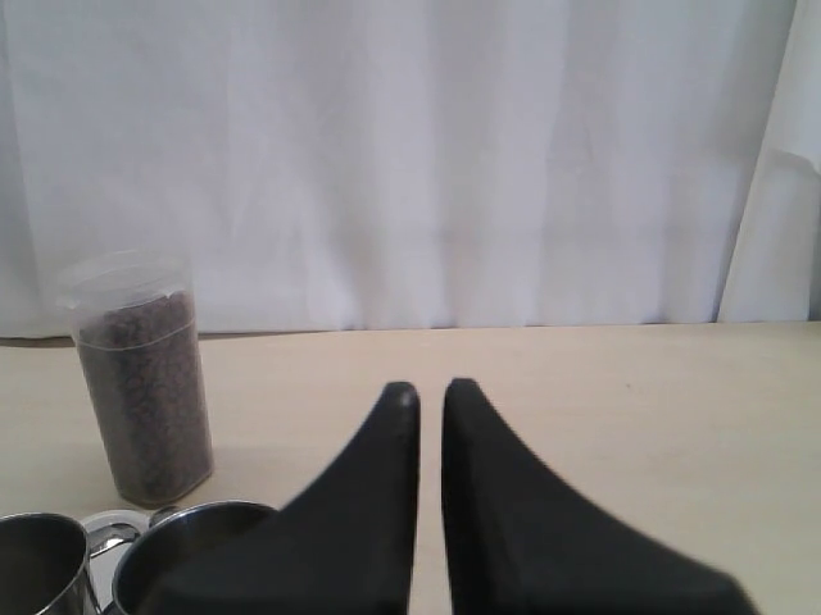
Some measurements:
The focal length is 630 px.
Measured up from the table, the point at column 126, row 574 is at 3.1 inches.
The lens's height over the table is 12.2 inches.
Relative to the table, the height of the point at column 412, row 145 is 8.4 inches.
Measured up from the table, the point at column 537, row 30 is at 12.6 inches.
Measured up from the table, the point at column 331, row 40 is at 12.5 inches.
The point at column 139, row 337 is 5.3 inches above the table.
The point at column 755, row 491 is 0.0 inches above the table.
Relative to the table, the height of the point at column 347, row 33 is 12.7 inches.
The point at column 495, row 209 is 5.6 inches above the table.
